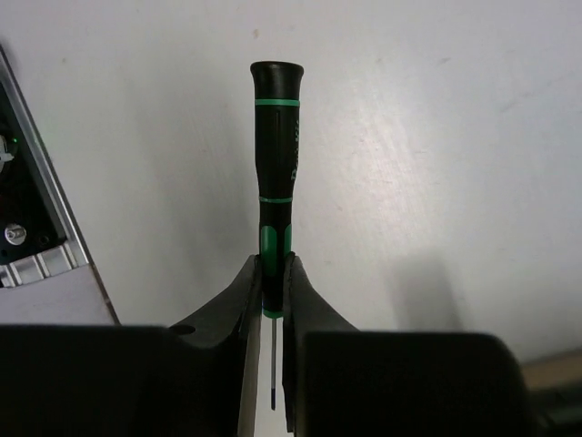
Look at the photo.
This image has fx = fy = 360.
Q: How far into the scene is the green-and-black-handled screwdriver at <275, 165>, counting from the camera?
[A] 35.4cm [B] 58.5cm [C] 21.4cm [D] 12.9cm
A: D
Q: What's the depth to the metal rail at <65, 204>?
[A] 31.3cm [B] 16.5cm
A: A
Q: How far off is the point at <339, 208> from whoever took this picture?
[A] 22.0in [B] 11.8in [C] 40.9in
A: B
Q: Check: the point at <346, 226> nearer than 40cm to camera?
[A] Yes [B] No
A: A
